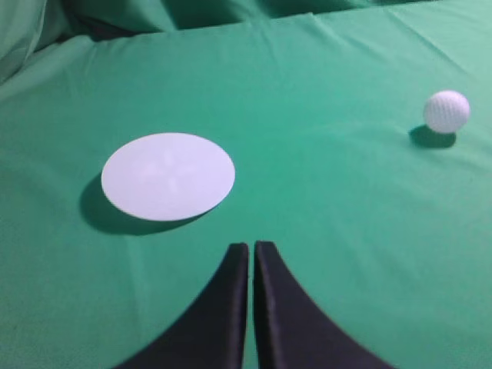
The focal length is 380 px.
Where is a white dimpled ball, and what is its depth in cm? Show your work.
Position in the image: (447, 111)
Edge pixels: (447, 91), (447, 133)
Span in the image = 133 - 91 = 42 px
True span ~ 4.1 cm
Distance = focal length * true span / span in the image = 380 * 4.1 / 42 = 37.1 cm
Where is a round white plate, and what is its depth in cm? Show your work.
Position in the image: (164, 177)
Edge pixels: (101, 177), (234, 177)
Span in the image = 234 - 101 = 133 px
True span ~ 11.7 cm
Distance = focal length * true span / span in the image = 380 * 11.7 / 133 = 33.4 cm
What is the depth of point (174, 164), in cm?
35.3
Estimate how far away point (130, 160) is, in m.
0.35
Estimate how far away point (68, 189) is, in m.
0.35
